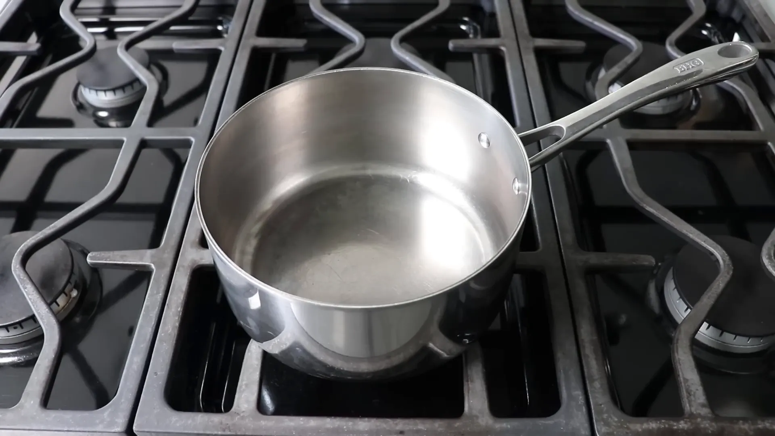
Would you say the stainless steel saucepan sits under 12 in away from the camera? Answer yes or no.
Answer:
no
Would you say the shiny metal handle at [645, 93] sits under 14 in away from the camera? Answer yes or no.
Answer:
no
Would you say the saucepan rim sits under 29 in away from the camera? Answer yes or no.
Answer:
yes
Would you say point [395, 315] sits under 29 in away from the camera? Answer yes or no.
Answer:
yes
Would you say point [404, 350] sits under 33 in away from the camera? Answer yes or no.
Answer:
yes
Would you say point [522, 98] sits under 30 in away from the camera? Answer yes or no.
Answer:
yes
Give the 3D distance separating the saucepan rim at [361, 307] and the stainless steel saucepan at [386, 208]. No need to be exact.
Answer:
8 in
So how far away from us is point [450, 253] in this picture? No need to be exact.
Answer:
22 in
